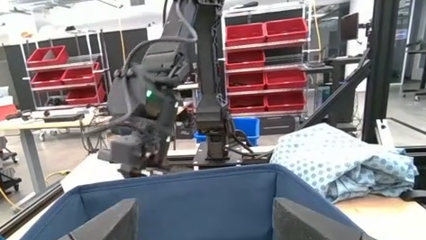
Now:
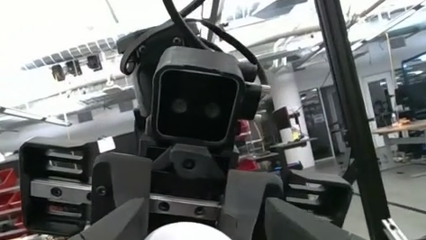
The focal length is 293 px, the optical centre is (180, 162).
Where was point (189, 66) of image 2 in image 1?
moved
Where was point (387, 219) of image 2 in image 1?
[382, 120]
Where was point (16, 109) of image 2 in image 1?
out of view
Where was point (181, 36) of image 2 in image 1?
moved
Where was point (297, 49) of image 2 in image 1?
out of view
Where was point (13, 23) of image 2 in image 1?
out of view
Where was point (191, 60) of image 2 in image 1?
out of view
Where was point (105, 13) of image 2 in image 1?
out of view
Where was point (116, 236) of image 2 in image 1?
on the gripper
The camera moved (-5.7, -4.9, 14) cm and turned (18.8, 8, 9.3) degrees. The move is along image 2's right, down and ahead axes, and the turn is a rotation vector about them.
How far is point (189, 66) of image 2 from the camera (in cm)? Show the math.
In image 1: it moved, so can't triangulate
Depth ≈ 15.1 cm
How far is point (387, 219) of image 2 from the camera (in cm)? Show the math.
In image 1: (382, 120)
Lens distortion: small
Without the rotation = (382, 120) rotated by (-18.8, -8, -9.3) degrees = (324, 190)
Parallax in x = 324 - 387 = -63 px
Pixels from centre = 324 - 180 = 144 px
Depth = (focal length · move right - pixels from centre · move ahead) / parallax = (293 · (-5.7) - 144 · 14) / (-63) = (-1670.1 - 2016) / (-63) = -3686.1 / (-63) = 58.5 cm
